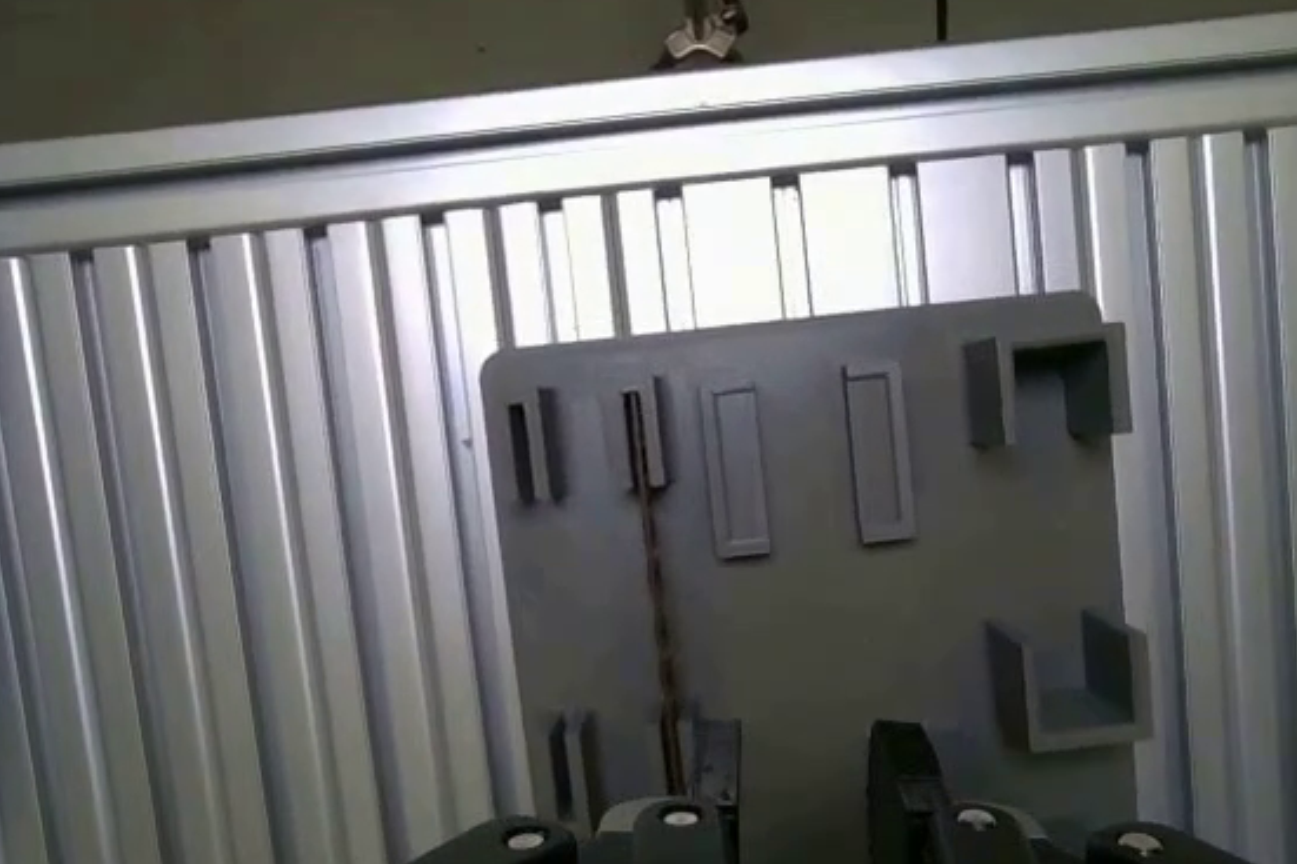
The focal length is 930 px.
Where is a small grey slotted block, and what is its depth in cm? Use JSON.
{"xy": [1095, 709], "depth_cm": 29.6}
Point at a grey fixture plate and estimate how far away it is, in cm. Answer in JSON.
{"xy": [881, 486], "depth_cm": 30.3}
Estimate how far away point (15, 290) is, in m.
0.311
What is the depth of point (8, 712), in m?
0.321
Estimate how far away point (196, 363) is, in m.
0.313
